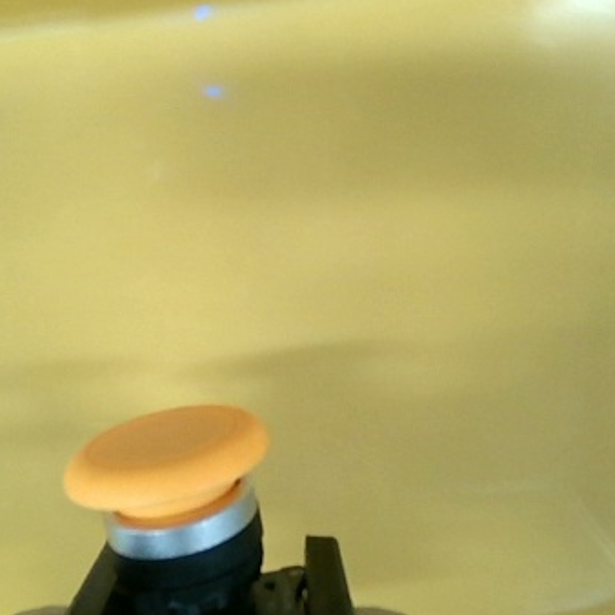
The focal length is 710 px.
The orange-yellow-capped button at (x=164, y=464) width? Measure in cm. 4.0 centimetres
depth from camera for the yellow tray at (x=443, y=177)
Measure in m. 0.178 metres
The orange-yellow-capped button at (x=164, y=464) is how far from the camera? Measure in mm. 139 millimetres
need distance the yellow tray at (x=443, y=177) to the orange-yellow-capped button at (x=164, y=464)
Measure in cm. 10.0 centimetres
